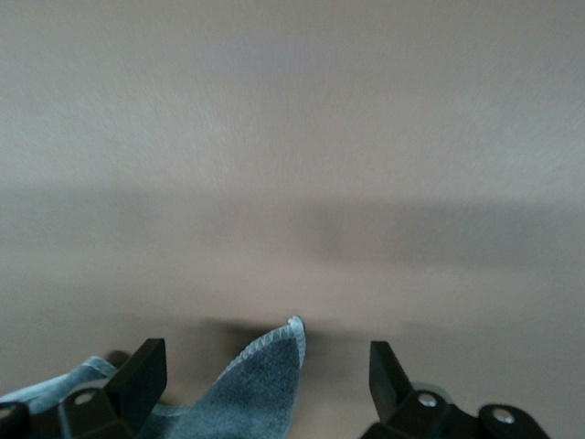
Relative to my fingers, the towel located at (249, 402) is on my left.
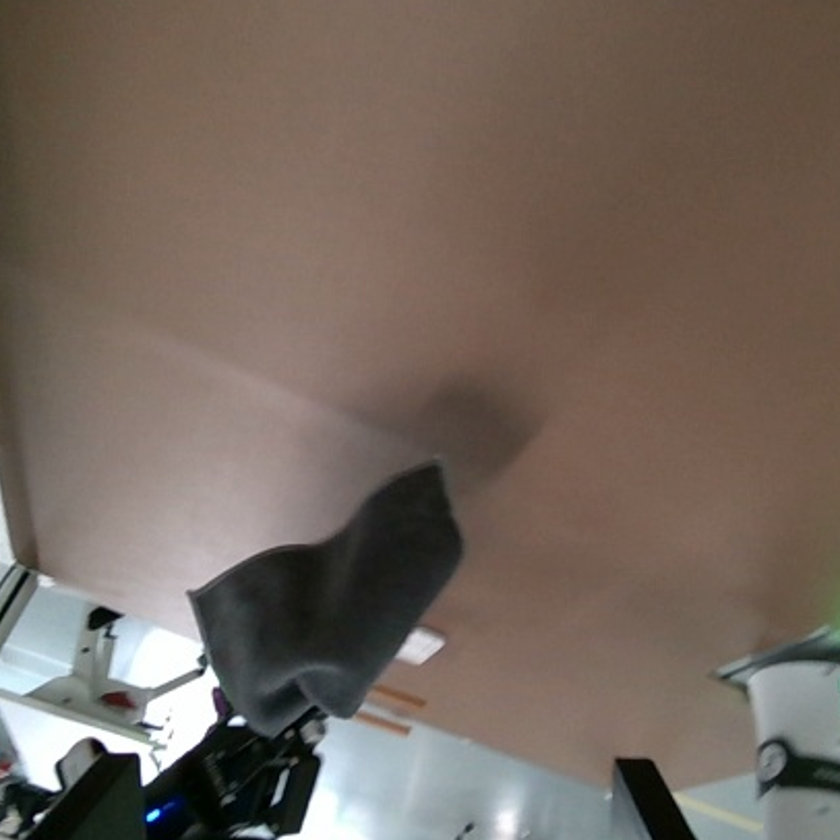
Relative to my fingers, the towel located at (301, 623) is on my left.
